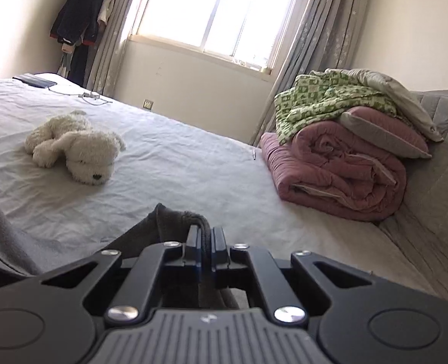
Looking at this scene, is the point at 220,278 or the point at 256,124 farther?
the point at 256,124

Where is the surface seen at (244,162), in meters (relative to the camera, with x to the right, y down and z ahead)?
(0.086, -0.084, 1.211)

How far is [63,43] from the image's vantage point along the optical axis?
6.719 ft

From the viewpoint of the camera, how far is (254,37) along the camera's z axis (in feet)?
8.069

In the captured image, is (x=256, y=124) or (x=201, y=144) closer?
(x=201, y=144)

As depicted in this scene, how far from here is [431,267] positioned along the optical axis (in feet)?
2.141

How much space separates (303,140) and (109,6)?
7.350 ft

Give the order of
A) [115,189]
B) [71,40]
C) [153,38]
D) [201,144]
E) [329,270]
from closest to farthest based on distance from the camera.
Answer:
[329,270]
[115,189]
[201,144]
[71,40]
[153,38]

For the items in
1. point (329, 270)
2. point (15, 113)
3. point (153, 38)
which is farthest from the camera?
point (153, 38)

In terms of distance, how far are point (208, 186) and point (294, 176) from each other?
0.303 m

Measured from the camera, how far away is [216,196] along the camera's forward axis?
78.6 cm

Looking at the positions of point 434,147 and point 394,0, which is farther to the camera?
point 394,0

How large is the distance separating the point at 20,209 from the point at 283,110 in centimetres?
108.4

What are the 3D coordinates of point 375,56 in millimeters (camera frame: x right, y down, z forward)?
(1215, -966, 1859)

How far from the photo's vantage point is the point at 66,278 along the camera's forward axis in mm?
70

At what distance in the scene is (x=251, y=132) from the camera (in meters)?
2.533

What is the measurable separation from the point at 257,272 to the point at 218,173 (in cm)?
90.1

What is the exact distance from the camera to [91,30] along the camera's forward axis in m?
2.061

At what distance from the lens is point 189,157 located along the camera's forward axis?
3.389ft

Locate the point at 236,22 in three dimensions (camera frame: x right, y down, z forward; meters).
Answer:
(0.137, -1.510, 2.410)

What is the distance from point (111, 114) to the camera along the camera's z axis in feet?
4.027

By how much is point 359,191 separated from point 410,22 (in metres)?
1.351

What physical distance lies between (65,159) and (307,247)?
64.4cm
